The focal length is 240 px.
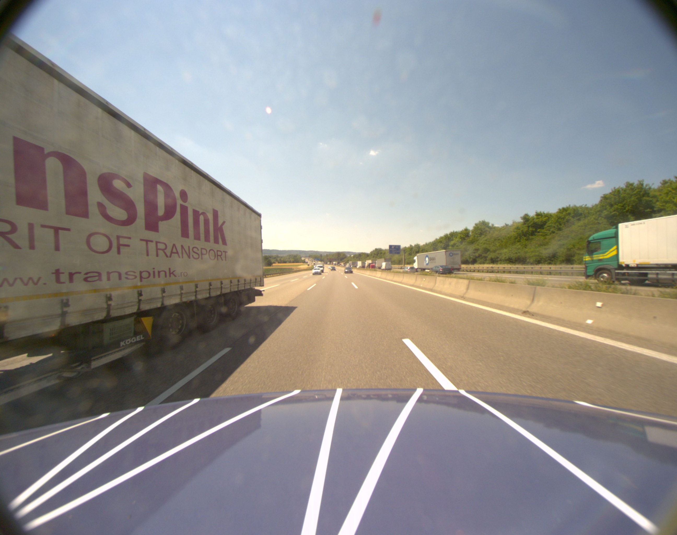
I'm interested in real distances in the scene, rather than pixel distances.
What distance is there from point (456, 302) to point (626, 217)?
1785 inches

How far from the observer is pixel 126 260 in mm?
3716

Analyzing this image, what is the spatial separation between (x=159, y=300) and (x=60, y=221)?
1.90 m

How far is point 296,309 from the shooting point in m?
9.66

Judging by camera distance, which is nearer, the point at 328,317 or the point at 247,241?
the point at 328,317

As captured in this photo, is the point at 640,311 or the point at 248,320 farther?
the point at 248,320

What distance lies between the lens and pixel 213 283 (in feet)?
20.7

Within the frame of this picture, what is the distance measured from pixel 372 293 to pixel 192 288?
10.4m

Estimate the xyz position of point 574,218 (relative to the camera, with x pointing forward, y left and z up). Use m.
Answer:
(43.79, -43.17, 9.48)

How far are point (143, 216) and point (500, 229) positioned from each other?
82.9 m

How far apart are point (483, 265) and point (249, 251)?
52047mm

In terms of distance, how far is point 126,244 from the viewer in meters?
3.71

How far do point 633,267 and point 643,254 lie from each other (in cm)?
87

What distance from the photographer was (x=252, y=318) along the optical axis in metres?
8.34

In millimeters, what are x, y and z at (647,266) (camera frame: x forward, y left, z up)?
(13925, -18018, 188)

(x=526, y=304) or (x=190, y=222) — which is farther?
(x=526, y=304)

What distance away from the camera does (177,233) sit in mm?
4947

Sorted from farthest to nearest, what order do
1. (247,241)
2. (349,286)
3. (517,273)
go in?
(517,273), (349,286), (247,241)

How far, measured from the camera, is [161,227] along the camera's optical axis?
14.7 feet

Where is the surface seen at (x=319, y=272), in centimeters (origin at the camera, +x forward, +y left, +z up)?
(5203, 448, -48)

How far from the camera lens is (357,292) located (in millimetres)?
15209

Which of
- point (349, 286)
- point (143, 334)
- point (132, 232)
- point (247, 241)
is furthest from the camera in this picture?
point (349, 286)

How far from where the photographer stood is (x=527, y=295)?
720 cm
